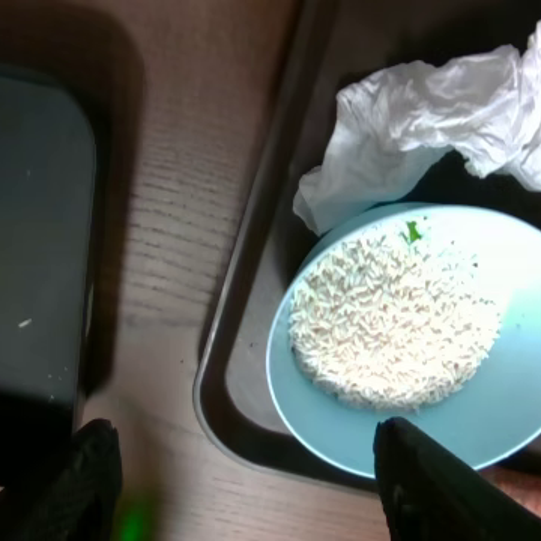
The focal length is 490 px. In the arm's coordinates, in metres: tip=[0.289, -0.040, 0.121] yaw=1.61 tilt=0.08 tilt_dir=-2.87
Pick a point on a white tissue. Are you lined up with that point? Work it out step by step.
White tissue: pixel (507, 107)
Spot straight below the gripper: (246, 242)
Error right in the image ≈ 0.082 m
Error up in the image ≈ 0.059 m
Image right, in the arm's axes = (cos(yaw), sin(yaw)) = (cos(1.61), sin(1.61)) = (-0.039, 0.999)
Image up, in the arm's axes = (-sin(yaw), cos(yaw)) = (-0.999, -0.039)
Move = error right × image right + error up × image up = 0.082 × (-0.039, 0.999) + 0.059 × (-0.999, -0.039) = (-0.062, 0.080) m
New position = tip + move = (0.289, -0.040) + (-0.062, 0.080) = (0.227, 0.040) m
Length of the move = √((-0.062)² + 0.080²) = 0.101 m
Lined up (within 0.02 m)? 0.101 ≥ 0.02, so no
